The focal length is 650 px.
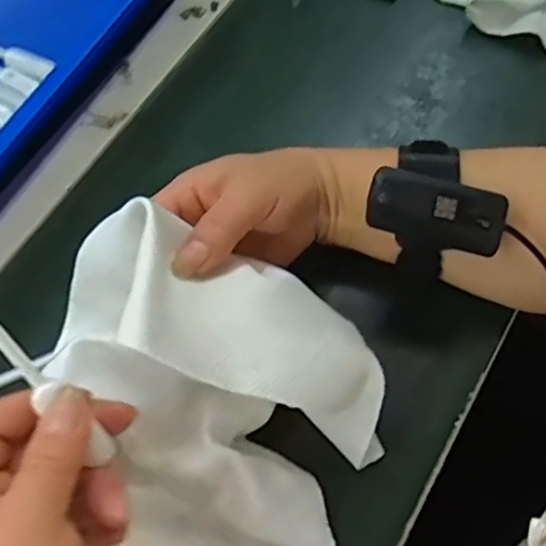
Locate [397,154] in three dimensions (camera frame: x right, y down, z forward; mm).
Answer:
(72, -68, 364)

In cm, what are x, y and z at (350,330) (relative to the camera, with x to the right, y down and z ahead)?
(4.2, 3.0, 34.9)

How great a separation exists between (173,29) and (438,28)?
204 millimetres

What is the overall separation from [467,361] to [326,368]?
0.364 feet

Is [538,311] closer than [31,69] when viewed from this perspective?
Yes

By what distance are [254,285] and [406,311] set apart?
112 mm

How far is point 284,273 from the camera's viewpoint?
348 mm

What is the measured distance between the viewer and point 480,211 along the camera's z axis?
0.316 meters

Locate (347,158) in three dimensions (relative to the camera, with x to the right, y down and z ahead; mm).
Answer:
(43, -66, 370)

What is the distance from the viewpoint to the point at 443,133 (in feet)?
1.449

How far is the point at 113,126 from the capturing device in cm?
47.8

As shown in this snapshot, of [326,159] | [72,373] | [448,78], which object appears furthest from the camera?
[448,78]

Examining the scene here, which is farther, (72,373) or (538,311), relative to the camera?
(538,311)

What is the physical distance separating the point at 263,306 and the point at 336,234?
76mm

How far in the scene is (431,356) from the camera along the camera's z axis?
39.9cm

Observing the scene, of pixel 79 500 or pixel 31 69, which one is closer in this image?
pixel 79 500

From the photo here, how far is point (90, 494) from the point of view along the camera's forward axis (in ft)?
0.955

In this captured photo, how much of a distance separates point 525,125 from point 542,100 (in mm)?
25

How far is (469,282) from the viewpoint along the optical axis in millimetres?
373

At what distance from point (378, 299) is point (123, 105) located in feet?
0.780

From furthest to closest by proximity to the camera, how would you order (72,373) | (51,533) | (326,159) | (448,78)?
(448,78) > (326,159) > (72,373) > (51,533)

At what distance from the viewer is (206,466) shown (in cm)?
32.2

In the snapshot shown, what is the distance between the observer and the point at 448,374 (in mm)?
398
